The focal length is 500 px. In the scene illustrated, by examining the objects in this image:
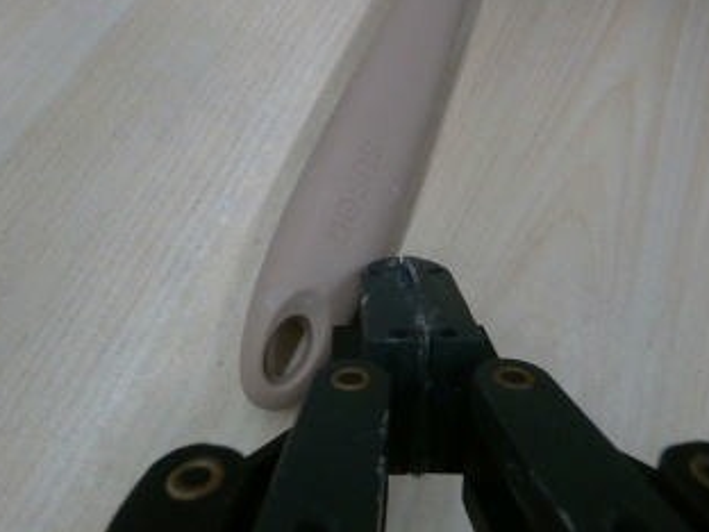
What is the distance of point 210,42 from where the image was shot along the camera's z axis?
0.13 meters

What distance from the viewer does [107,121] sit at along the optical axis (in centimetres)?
12.2

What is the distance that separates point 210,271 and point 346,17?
0.266 ft

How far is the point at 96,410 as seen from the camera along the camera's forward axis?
10.5 centimetres

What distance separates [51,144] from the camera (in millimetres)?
119

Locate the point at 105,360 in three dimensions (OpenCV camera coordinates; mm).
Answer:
(-54, 21, 108)

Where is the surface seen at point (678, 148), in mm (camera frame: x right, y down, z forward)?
(93, -33, 138)

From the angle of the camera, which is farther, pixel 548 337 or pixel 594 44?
pixel 594 44

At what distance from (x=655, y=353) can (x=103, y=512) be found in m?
0.13

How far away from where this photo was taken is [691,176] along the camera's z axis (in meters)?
0.14

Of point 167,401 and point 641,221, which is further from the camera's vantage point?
point 641,221

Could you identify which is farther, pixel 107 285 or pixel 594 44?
pixel 594 44

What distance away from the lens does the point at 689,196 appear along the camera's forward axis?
5.30 inches

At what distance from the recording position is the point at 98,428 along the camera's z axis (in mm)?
104

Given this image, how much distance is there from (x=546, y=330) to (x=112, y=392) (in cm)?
10.1

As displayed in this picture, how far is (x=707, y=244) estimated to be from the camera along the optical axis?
0.431 feet

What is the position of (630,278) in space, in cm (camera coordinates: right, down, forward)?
(7.2, 0.3, 12.6)

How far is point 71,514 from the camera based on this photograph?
0.10 meters

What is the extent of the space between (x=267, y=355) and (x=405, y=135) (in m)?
0.06

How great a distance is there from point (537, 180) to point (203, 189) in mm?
86

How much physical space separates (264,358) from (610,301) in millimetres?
89
